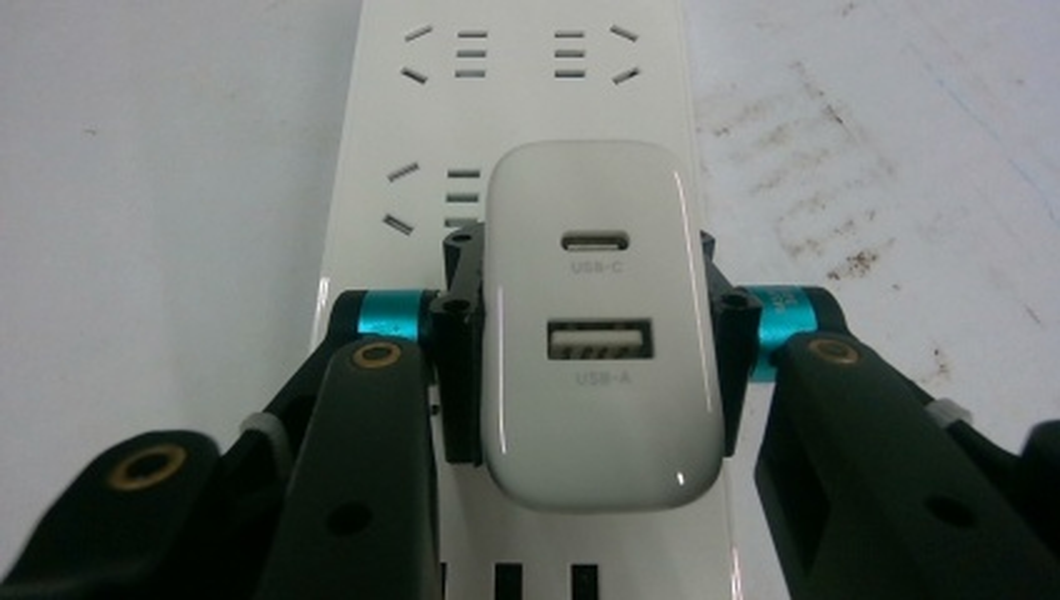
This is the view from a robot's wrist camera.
A string stretched from the power strip near x=488, y=76 to the white charger near x=601, y=398 would measure 10 centimeters.
The span of the white charger from edge to edge is 3 centimeters.
The white charger is at a depth of 8 centimeters.
Tip to tip, the white charger measures about 6 centimeters.
